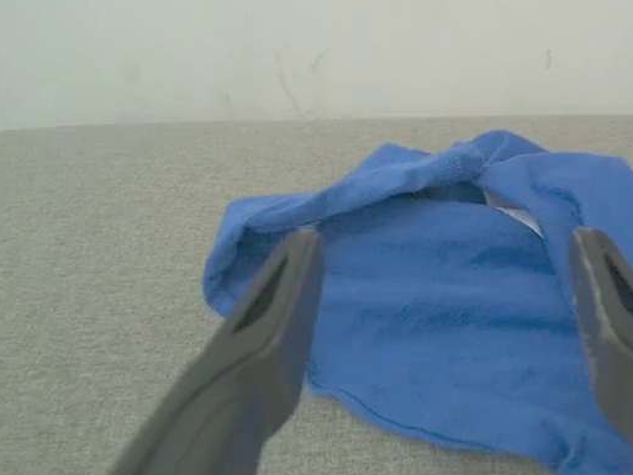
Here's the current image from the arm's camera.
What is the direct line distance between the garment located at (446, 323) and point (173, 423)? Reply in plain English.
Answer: Looks like 7.3 in.
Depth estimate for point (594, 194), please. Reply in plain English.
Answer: It's roughly 9.0 in from the lens.
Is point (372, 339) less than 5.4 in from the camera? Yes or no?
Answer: No.
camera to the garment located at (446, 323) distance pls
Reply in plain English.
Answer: It's about 9.7 in away.
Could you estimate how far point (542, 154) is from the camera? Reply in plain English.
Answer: Depth: 10.0 in.
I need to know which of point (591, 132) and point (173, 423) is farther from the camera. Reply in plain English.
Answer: The more distant is point (591, 132).
